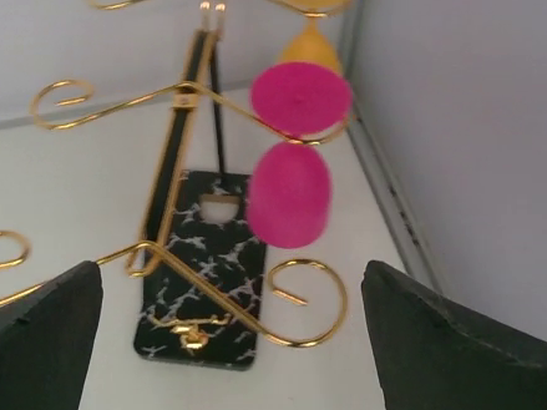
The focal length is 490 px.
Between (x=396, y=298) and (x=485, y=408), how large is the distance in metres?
0.042

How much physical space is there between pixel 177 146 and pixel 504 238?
1.152 feet

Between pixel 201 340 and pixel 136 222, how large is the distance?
0.198 metres

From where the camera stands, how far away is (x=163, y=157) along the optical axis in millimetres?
348

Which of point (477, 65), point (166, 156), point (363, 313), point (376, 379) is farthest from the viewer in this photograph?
point (363, 313)

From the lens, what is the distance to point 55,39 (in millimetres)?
676

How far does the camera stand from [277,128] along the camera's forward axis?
348 millimetres

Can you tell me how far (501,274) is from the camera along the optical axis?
525 millimetres

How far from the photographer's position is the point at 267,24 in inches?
29.53

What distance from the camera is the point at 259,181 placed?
44.1cm

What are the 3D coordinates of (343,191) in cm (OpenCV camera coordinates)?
(9.6, -1.9, 68.5)

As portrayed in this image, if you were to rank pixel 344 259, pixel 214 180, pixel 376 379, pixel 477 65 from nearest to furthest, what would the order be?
pixel 477 65
pixel 376 379
pixel 344 259
pixel 214 180

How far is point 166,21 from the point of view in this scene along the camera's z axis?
703 millimetres

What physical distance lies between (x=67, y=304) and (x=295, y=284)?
1.644 feet

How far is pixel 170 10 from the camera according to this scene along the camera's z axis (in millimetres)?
689

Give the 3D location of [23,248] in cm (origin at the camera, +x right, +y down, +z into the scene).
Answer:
(-33.1, 5.8, 61.7)

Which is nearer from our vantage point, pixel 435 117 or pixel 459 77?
pixel 459 77

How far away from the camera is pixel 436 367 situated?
0.098 meters

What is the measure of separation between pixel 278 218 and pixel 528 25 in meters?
0.269

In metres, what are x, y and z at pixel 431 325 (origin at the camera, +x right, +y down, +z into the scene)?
(0.032, 0.024, 0.100)

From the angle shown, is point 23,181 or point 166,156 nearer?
point 166,156

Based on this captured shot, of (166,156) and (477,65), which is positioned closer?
(166,156)

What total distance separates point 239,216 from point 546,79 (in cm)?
36.6
